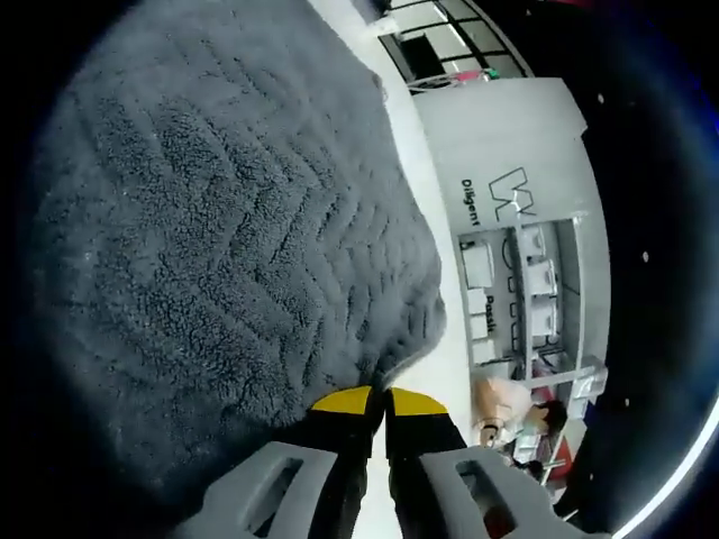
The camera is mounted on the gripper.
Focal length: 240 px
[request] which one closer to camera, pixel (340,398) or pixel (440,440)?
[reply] pixel (440,440)
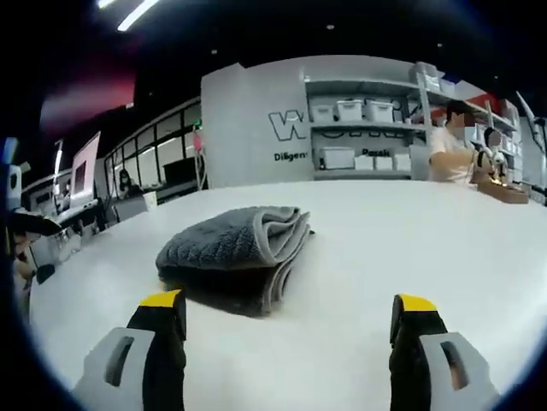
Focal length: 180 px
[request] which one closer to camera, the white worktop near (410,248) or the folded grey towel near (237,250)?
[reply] the folded grey towel
